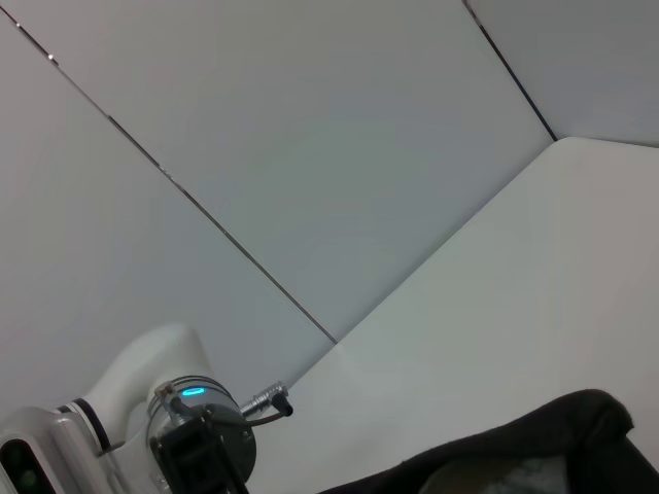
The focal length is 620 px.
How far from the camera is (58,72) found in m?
0.654

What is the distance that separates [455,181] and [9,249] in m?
0.535

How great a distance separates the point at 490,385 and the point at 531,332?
2.56 inches

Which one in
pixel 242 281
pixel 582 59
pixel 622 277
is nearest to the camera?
pixel 622 277

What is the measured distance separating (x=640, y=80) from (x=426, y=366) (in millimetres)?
359

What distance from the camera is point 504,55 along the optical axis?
780 millimetres

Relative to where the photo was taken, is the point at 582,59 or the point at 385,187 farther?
the point at 385,187

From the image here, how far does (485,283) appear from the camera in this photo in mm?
699

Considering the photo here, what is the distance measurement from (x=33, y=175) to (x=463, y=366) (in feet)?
1.618

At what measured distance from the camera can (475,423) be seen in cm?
55.8

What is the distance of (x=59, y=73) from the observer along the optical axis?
2.147 feet

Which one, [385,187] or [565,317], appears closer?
[565,317]

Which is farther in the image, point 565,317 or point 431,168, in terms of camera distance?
point 431,168

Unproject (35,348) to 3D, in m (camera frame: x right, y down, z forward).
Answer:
(-0.344, 0.114, 0.720)

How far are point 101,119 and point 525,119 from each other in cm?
52.0

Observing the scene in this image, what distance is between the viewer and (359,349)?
774 millimetres

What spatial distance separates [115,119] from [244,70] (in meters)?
0.151

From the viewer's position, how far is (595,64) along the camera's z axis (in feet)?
2.166

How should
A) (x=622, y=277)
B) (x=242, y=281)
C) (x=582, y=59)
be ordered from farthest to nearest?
(x=242, y=281), (x=582, y=59), (x=622, y=277)

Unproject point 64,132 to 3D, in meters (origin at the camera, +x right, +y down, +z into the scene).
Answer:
(-0.289, -0.124, 0.669)

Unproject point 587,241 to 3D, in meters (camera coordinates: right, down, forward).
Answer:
(0.255, -0.007, 0.639)

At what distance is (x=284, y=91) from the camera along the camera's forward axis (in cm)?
72.5

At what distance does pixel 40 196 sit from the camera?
0.679 m
